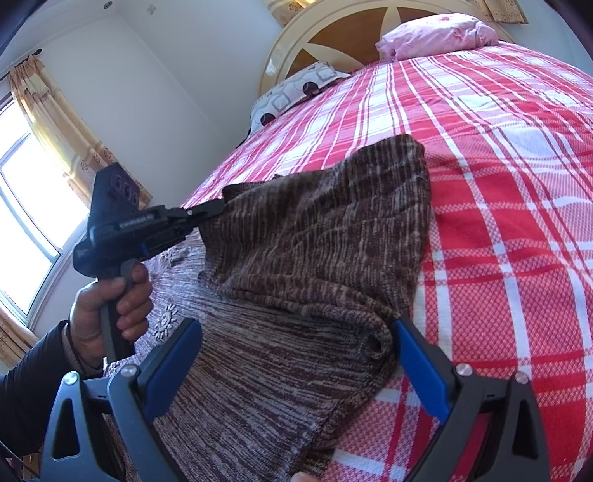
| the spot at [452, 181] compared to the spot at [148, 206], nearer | spot at [452, 181] |
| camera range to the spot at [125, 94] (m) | 1.19 |
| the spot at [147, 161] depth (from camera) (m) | 1.36 |
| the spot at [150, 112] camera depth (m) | 1.37 |
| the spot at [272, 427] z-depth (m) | 0.10 |
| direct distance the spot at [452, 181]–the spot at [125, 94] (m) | 2.06 |
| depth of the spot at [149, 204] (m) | 1.35 |
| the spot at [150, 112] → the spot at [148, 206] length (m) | 0.77 |
